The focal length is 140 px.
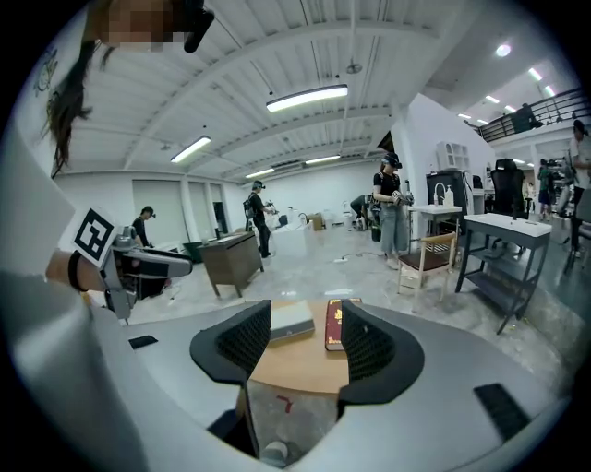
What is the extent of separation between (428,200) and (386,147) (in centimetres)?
276.2

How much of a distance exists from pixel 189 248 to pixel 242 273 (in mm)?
2687

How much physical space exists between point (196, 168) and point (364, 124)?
4.677 meters

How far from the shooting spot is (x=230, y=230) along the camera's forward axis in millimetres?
4954

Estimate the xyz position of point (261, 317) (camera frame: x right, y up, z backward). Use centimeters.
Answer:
(-2.8, -5.5, -8.4)

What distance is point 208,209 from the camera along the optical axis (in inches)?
169.70

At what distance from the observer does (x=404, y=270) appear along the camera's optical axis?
137.1 centimetres

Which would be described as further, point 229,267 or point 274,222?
point 274,222

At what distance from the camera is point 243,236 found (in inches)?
75.82

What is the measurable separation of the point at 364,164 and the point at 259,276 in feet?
17.168

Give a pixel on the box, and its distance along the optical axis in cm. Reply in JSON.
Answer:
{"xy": [291, 322], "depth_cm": 54.9}

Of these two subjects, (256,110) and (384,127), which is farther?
(384,127)

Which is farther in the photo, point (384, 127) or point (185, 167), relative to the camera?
point (185, 167)

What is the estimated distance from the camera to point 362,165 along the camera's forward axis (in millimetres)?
4752

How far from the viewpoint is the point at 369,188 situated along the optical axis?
16.105ft

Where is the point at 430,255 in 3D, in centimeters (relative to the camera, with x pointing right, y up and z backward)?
(116.7, -18.2, -100.1)

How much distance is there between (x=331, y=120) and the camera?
2310 mm

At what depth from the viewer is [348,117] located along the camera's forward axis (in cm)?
220.0
